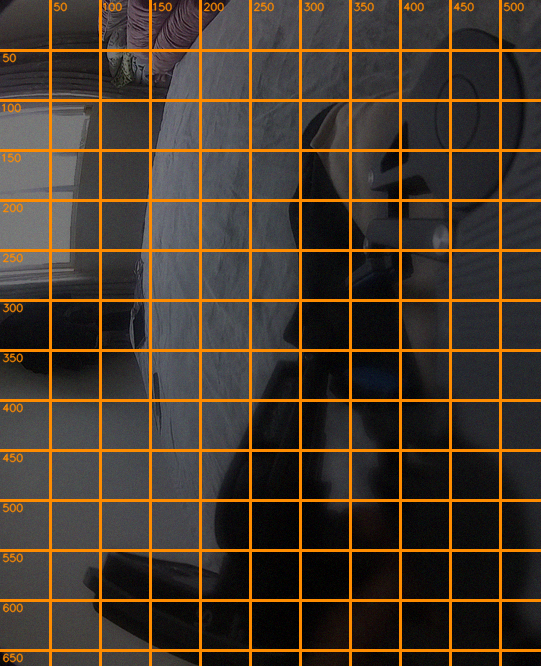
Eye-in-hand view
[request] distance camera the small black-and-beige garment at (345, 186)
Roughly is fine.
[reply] 17 centimeters.
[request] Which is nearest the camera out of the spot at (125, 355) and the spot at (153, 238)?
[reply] The spot at (153, 238).
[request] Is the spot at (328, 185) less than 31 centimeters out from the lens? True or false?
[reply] True.
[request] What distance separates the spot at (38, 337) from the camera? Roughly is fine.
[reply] 188 centimeters.
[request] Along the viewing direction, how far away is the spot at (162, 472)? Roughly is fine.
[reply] 161 centimeters.
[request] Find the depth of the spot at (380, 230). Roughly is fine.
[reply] 9 centimeters.
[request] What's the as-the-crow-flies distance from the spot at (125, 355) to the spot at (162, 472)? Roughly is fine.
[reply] 121 centimeters.
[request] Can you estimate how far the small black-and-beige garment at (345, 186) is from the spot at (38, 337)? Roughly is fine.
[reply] 255 centimeters.
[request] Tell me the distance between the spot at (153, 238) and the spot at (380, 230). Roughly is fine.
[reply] 118 centimeters.
